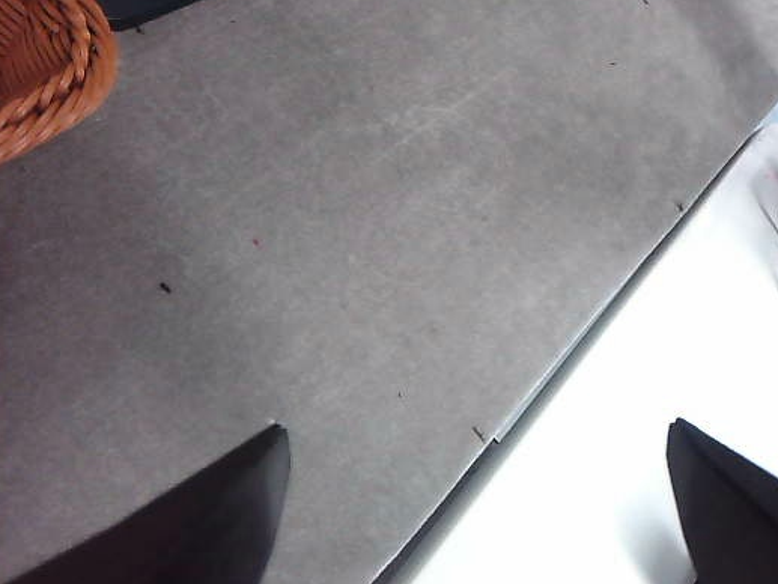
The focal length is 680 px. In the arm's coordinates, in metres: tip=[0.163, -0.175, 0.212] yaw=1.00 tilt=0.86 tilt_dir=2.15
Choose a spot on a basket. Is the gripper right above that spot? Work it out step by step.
Basket: pixel (53, 56)
Where the gripper would land: (283, 513)
Offset right in the image ≈ -0.108 m
Offset up in the image ≈ 0.147 m
Image right, in the arm's axes = (cos(yaw), sin(yaw)) = (cos(1.00), sin(1.00)) = (0.540, 0.841)
Image up, in the arm's axes = (-sin(yaw), cos(yaw)) = (-0.841, 0.540)
Move = offset right * image right + offset up * image up = -0.108 * (0.540, 0.841) + 0.147 * (-0.841, 0.540) = (-0.182, -0.011) m
Target = tip + move = (0.163, -0.175) + (-0.182, -0.011) = (-0.019, -0.186) m
Distance to move = sqrt((-0.182)^2 + (-0.011)^2) = 0.182 m
Lined up (within 0.02 m)? 0.182 >= 0.02, so no
